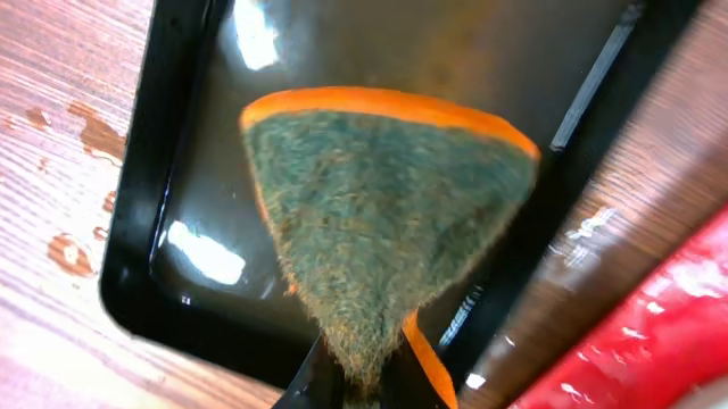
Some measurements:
**How far is the point at 640,374 from the point at 664,173?
A) 5 in
B) 8 in**
A) 5 in

**At what distance from the camera does the point at 664,173 appear?
A) 7 in
B) 4 in
C) 1 in
D) 2 in**
A) 7 in

**The point at 207,239: less than 10 in from camera?
A) Yes
B) No**
A) Yes

**distance from camera to the point at 640,374?
A) 16 in
B) 9 in**
B) 9 in

**which is nearer, the point at 183,195 or the point at 662,59
A) the point at 662,59
B) the point at 183,195**
A) the point at 662,59

**How far away from the viewer does the point at 431,315 sit?
A) 8 in
B) 17 in**
A) 8 in

